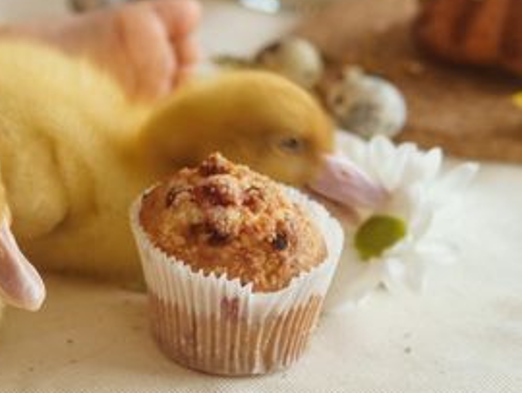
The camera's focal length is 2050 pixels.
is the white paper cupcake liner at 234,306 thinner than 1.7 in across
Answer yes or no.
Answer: No.
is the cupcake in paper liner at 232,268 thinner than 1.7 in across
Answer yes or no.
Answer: No.
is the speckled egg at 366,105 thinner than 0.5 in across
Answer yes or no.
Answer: No.
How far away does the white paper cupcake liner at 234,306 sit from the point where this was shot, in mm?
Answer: 659
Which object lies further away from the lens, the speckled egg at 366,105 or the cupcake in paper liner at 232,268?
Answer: speckled egg
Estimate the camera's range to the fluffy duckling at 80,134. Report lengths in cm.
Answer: 71.3
